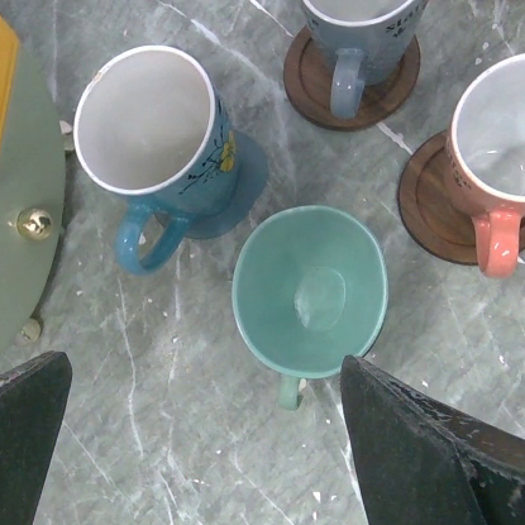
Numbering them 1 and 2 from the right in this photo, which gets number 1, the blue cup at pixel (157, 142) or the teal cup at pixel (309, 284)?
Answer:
the teal cup
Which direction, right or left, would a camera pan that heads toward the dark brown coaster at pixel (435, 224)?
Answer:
right
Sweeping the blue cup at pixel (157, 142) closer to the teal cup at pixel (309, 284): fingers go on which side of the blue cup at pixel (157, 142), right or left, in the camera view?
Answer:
left
